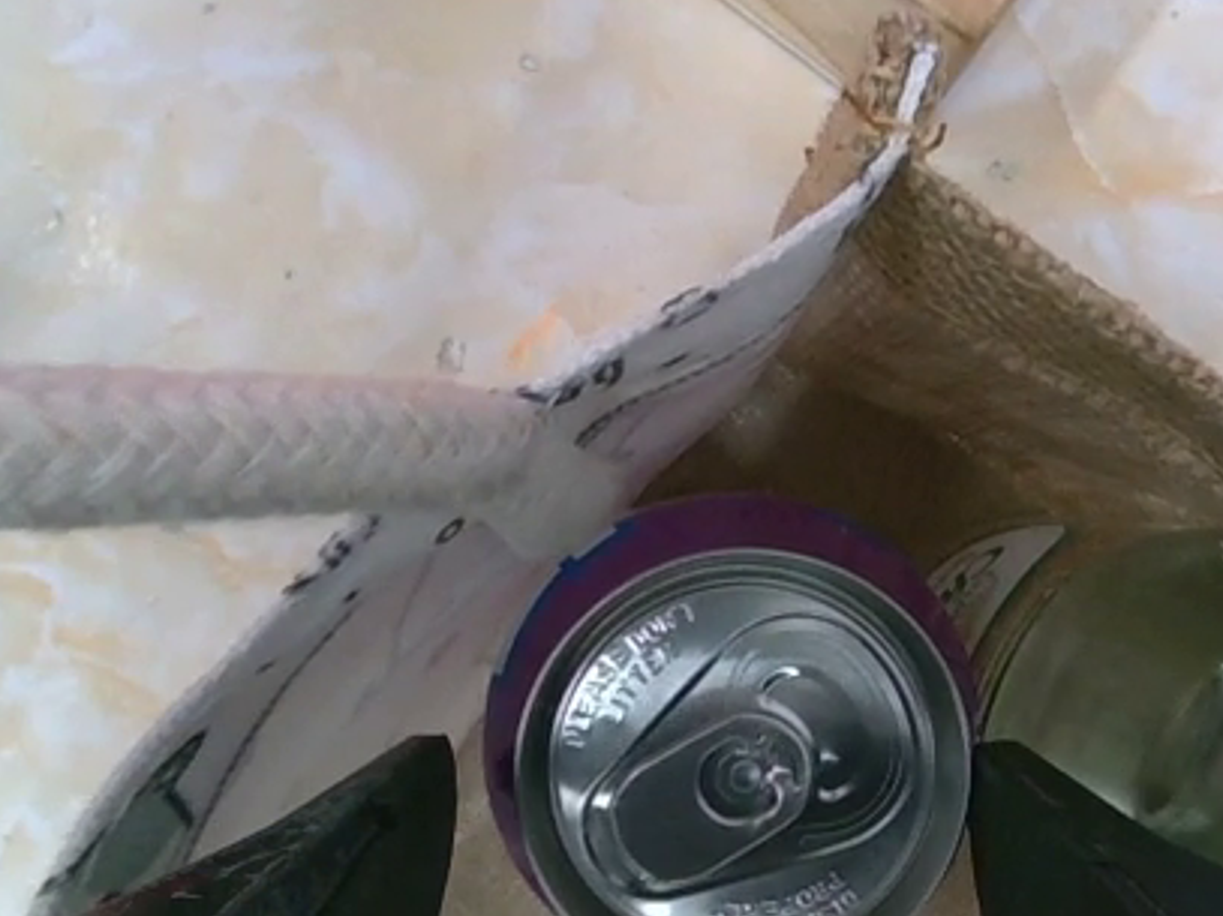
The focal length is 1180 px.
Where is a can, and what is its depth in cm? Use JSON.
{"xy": [725, 746], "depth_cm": 13.8}
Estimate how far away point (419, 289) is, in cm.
24.2
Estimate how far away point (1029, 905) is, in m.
0.117
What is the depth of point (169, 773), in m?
0.107
